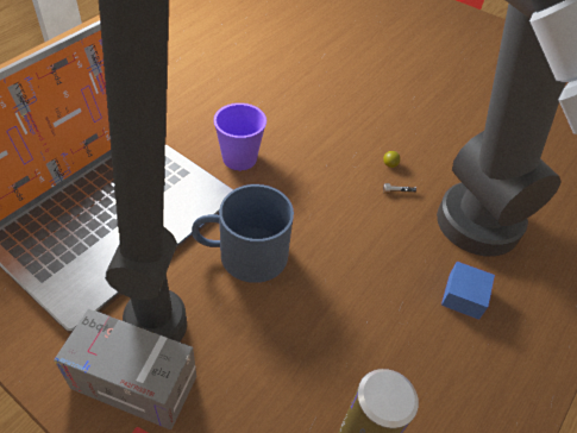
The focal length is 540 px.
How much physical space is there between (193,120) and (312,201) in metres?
0.256

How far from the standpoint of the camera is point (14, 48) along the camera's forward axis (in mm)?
2456

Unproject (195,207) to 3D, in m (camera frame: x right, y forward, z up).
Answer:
(-0.132, 0.764, 0.013)

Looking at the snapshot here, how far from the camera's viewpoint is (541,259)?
76.7 centimetres

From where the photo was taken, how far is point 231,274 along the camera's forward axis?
27.86 inches

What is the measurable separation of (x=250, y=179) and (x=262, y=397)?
0.340 m

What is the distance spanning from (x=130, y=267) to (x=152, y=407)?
0.149m

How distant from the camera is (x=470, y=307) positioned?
0.687 metres

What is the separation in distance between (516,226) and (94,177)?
59.8 cm

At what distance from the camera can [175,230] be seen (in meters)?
0.735

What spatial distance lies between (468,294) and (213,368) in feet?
1.061

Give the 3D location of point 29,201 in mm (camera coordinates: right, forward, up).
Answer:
(-360, 735, 21)

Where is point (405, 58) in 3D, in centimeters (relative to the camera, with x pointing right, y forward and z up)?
(22.2, 106.0, 30.1)

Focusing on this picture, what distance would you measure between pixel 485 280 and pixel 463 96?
420 millimetres

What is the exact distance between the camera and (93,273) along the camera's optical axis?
2.231 ft

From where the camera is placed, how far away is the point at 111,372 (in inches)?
21.01

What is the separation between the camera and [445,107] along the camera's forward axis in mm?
971

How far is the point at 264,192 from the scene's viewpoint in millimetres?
701
